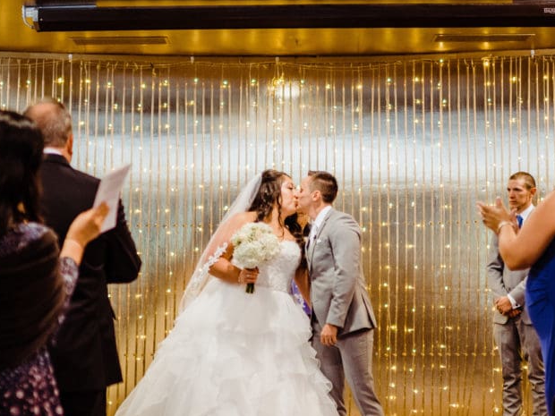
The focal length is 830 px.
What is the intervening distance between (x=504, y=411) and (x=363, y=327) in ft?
5.95

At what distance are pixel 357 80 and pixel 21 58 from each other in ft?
9.31

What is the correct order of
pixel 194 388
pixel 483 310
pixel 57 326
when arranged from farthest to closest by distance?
pixel 483 310, pixel 194 388, pixel 57 326

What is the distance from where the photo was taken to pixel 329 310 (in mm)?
4735

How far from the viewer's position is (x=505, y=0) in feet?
18.5

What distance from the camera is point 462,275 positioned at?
6.88 meters

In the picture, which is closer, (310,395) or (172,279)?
(310,395)

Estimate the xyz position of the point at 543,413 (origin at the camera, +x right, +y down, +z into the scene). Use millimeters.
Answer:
(1842, 1424, 5658)

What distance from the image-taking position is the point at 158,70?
7.13 m

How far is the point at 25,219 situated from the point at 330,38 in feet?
14.5

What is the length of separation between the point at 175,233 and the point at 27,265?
479 cm

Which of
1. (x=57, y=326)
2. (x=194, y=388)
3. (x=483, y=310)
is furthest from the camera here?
(x=483, y=310)

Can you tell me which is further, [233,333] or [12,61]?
[12,61]

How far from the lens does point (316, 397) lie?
463 centimetres

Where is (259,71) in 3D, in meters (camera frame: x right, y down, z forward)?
(-0.16, -1.17, 7.14)

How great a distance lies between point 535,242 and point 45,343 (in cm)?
157

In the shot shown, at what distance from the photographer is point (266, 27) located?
18.6 ft

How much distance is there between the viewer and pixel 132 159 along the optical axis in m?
7.09

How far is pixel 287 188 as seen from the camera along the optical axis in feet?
17.5

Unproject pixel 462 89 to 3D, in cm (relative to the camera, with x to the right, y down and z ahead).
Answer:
(157, -101, 706)

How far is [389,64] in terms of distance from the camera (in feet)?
23.2

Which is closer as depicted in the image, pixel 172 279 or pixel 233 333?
pixel 233 333

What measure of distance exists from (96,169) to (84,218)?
4.62 metres
